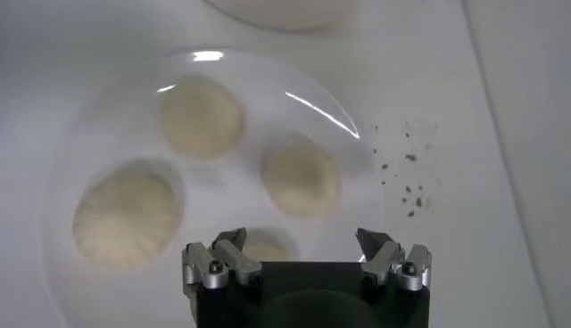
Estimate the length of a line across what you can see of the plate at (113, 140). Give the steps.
Physical size ≈ 31.0 cm
Edge pixels: (42, 245), (353, 123)
Size in pixels = √((353 − 42)² + (245 − 123)²) = 334 px
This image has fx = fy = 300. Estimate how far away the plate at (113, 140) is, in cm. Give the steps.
Depth = focal length × physical size / size in pixels = 300 × 31.0 / 334 = 27.8 cm
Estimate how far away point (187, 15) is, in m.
0.343
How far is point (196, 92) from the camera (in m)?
0.307
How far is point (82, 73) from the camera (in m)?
0.300
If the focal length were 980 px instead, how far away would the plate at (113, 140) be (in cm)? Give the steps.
Depth = focal length × physical size / size in pixels = 980 × 31.0 / 334 = 91.0 cm
